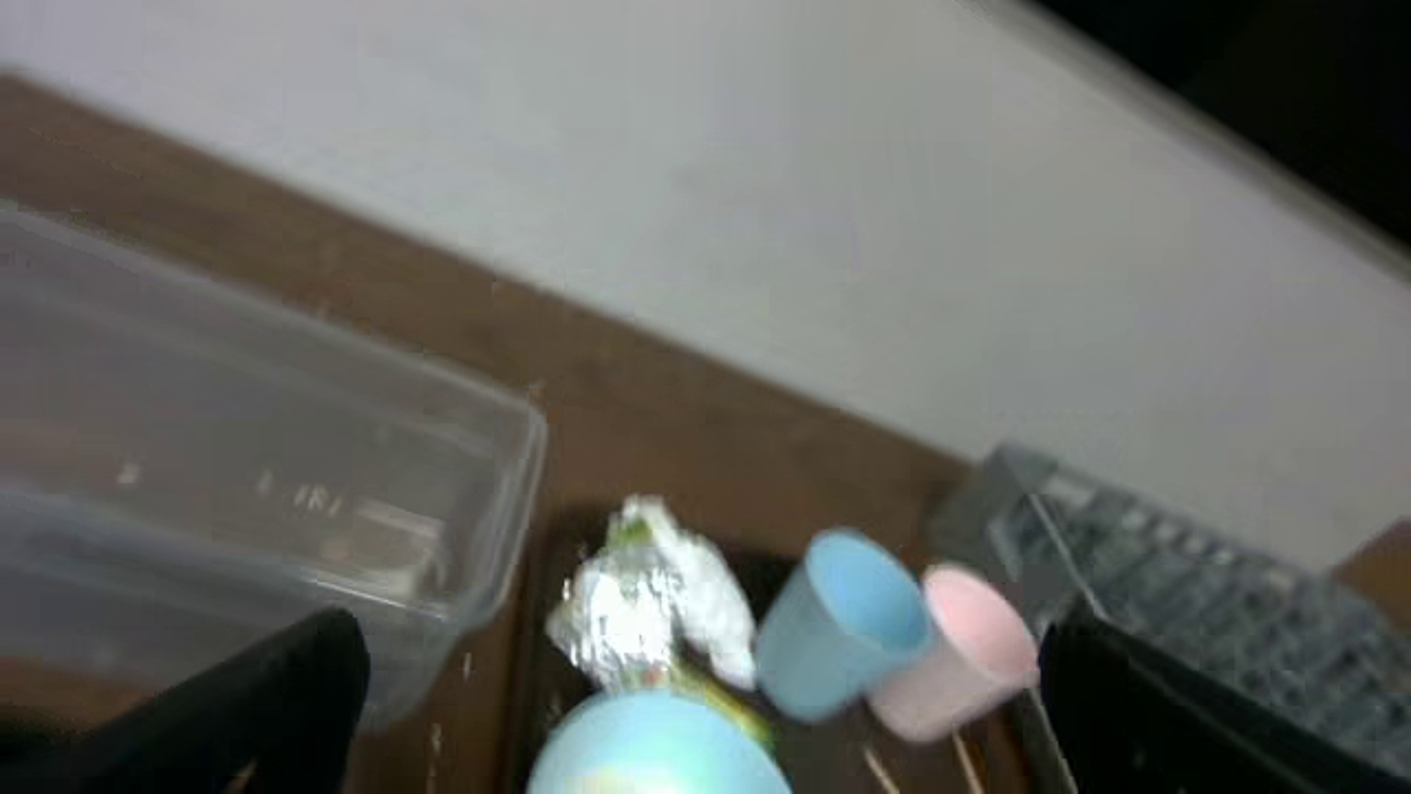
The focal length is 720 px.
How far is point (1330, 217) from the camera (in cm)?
64.2
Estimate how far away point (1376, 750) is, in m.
0.618
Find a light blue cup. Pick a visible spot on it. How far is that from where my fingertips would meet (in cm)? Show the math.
Where the fingertips would meet: at (704, 651), depth ≈ 9.5 cm
Light blue cup: at (816, 651), depth ≈ 36.3 cm
Ahead = object depth - fingertip depth = 36.3 - 9.5 = 26.8 cm
Right of the fingertips ≈ 5.4 cm
Down from the fingertips ≈ 9.5 cm
Distance = √(ahead² + right² + down²) = √(26.8² + 5.4² + 9.5²) = 28.9 cm
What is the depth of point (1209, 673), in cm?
60.2
